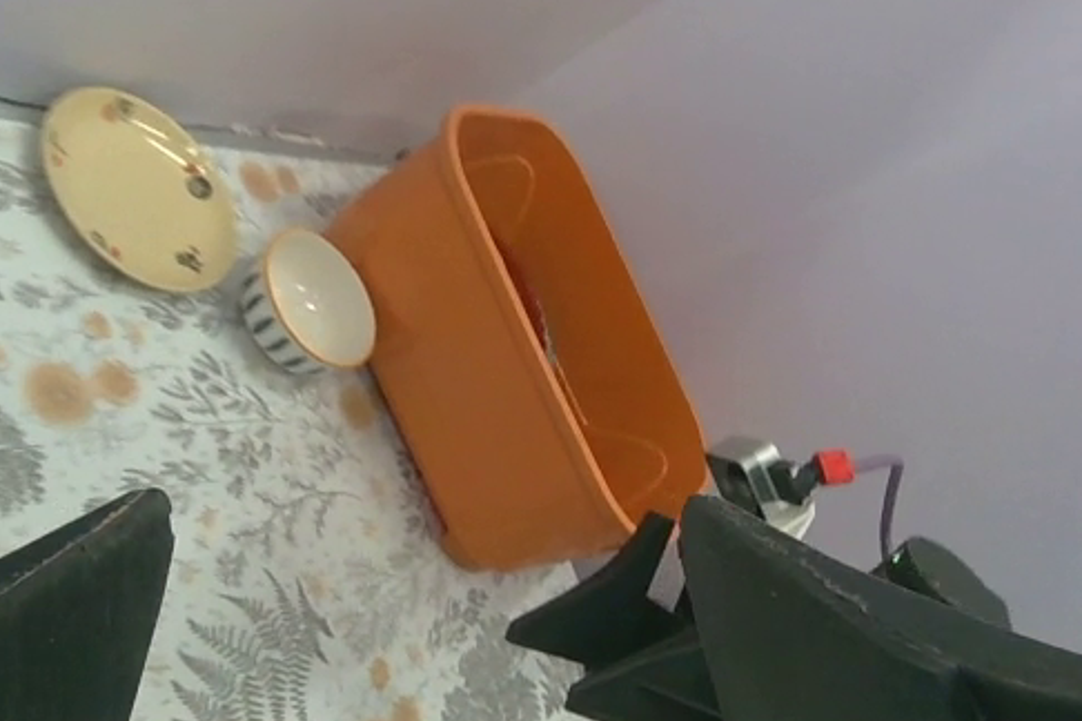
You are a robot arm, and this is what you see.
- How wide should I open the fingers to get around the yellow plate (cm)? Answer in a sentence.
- Width-wise, the yellow plate comes in at 15.2 cm.
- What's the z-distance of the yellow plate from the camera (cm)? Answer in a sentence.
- The distance from the camera to the yellow plate comes out to 59.6 cm.
